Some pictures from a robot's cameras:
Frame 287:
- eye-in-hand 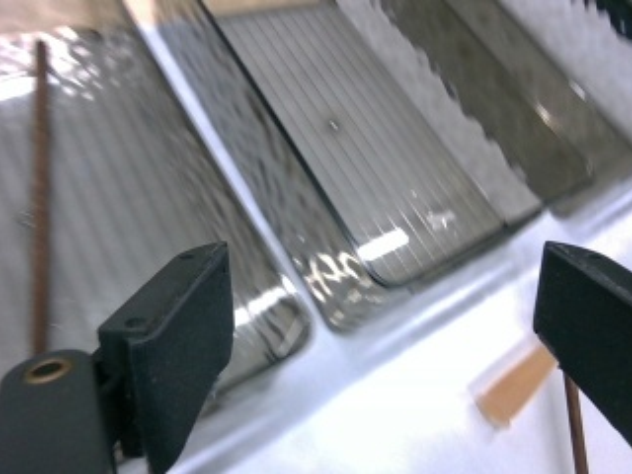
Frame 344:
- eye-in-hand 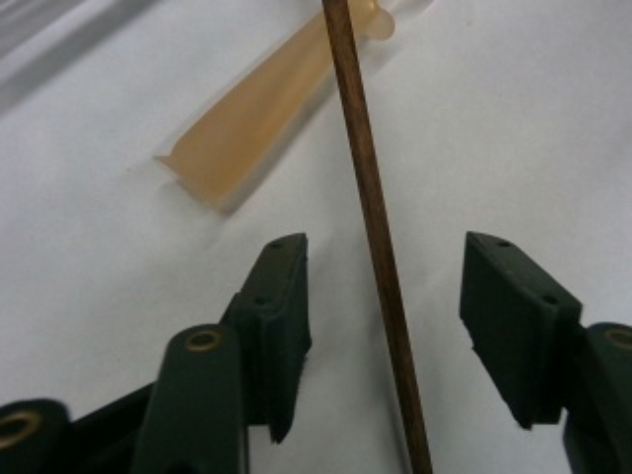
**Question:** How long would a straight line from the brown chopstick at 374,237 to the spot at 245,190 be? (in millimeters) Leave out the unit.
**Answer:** 39

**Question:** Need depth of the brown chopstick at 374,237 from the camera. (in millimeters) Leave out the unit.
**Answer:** 124

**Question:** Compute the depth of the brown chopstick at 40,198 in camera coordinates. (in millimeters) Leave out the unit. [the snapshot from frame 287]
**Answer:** 232

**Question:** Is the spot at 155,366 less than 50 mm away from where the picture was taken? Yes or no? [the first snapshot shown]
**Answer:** no

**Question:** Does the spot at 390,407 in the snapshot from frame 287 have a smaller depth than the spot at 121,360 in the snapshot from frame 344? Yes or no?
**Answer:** no

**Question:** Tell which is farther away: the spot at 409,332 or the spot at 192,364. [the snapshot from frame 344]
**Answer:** spot at 409,332

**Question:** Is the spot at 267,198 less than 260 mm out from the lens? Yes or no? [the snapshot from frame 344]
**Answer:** yes

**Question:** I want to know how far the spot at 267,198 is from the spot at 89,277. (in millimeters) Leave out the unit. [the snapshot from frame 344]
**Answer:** 51

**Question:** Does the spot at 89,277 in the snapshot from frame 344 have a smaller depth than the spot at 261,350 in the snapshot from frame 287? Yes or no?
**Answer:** yes

